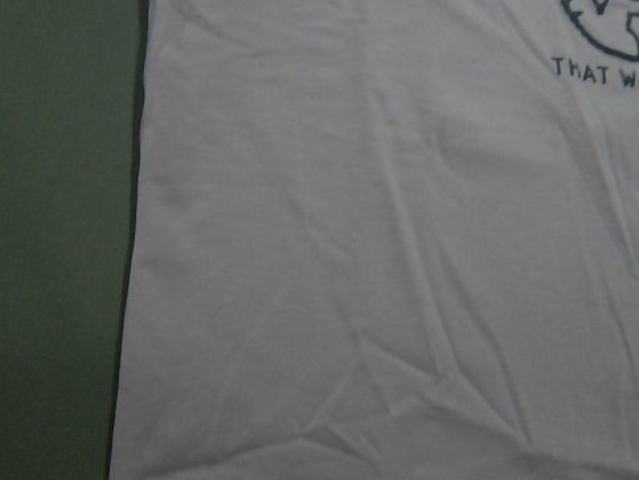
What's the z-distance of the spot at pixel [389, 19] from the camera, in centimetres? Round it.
It's about 29 cm away.

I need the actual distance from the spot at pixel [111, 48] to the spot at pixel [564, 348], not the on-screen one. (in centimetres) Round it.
approx 23 cm

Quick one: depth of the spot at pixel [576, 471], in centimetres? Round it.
That's 26 cm.

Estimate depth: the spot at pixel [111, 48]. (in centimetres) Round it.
Depth: 25 cm.

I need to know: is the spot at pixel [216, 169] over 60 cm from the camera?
no

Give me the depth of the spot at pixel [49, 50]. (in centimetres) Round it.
I'd estimate 24 cm.

